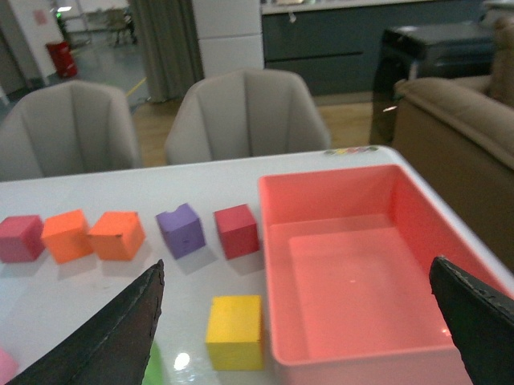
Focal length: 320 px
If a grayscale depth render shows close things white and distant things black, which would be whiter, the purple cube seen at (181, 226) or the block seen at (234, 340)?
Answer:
The block.
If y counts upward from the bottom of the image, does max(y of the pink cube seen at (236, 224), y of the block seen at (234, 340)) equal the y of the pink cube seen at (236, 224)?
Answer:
Yes.
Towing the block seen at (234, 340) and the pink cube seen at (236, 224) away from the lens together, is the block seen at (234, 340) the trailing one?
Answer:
Yes.
